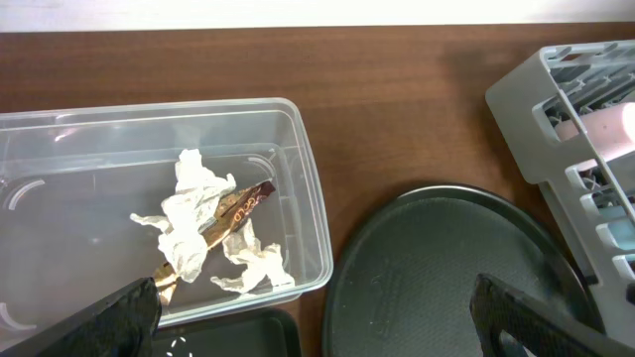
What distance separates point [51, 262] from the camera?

~0.323 meters

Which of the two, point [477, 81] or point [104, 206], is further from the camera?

point [477, 81]

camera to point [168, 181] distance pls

~0.376 meters

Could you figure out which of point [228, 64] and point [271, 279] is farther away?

point [228, 64]

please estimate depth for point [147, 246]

~0.347 meters

